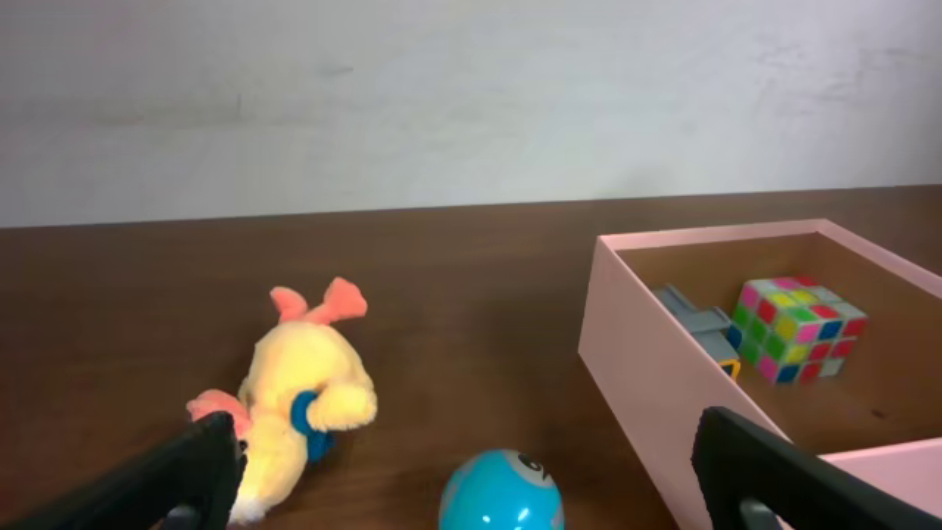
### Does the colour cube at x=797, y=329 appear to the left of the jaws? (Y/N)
N.

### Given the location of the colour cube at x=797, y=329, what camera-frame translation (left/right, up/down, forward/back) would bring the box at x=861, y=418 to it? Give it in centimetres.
4.3 left / 6.2 up / 0.3 forward

